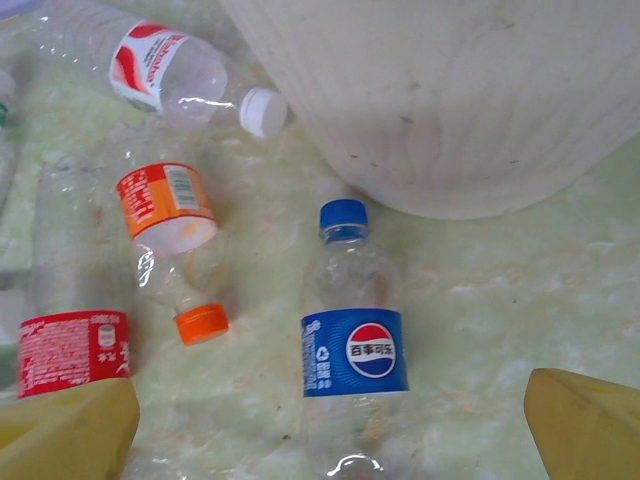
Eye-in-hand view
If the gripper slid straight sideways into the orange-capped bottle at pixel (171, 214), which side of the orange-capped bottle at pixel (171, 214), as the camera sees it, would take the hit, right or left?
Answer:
right
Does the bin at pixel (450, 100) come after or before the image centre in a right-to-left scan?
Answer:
before
